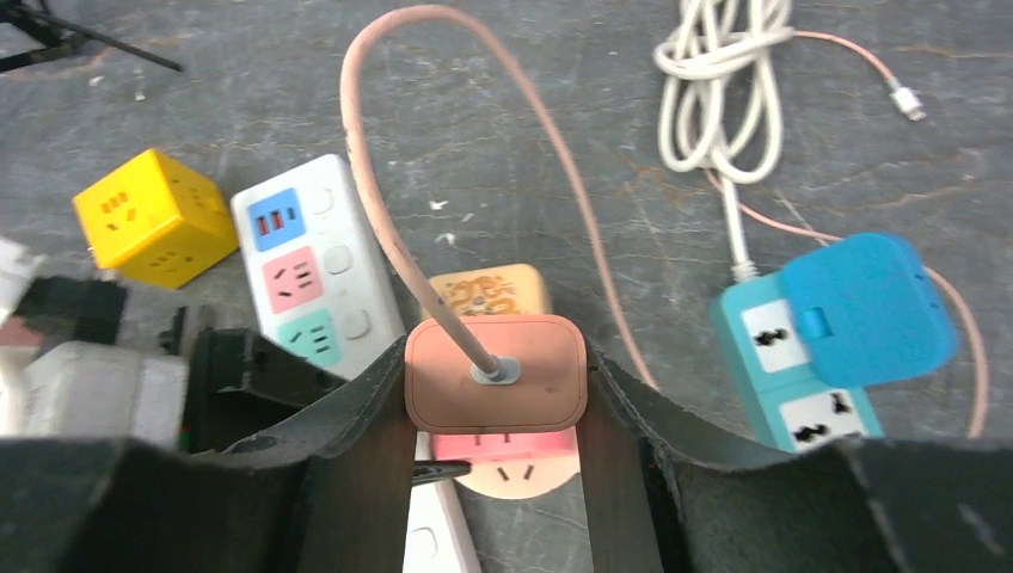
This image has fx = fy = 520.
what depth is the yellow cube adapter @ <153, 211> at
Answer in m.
0.305 meters.

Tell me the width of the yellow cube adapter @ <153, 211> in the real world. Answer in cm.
8.5 centimeters.

